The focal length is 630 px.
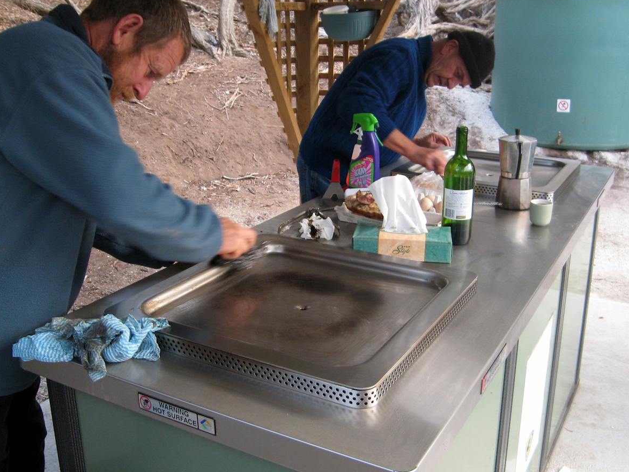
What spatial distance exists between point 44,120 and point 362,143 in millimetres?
1291

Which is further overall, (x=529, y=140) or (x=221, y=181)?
(x=221, y=181)

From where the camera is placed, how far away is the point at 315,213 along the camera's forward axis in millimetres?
2013

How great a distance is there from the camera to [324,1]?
358 cm

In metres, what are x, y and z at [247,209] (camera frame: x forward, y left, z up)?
(5.72, 0.61, 0.24)

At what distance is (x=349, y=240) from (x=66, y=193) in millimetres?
924

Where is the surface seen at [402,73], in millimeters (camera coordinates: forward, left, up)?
(2578, -360, 665)

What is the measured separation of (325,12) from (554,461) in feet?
8.29

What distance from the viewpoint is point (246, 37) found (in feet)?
29.3

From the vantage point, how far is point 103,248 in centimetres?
165

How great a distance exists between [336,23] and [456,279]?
7.81 feet

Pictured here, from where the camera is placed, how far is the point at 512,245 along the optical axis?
1.90 m

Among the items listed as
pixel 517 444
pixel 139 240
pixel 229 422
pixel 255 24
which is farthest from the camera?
pixel 255 24

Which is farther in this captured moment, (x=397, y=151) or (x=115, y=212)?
(x=397, y=151)

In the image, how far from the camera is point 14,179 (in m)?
1.25

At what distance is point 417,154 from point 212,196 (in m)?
3.76

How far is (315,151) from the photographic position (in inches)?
107

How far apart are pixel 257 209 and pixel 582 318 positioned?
3.43 meters

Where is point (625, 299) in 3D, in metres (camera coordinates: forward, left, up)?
(4.18, -2.03, -0.41)

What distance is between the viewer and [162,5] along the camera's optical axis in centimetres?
139

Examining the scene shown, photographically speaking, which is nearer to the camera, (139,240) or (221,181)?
(139,240)

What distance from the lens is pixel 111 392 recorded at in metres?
1.20

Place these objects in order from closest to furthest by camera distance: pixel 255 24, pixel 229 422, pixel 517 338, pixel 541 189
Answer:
1. pixel 229 422
2. pixel 517 338
3. pixel 541 189
4. pixel 255 24
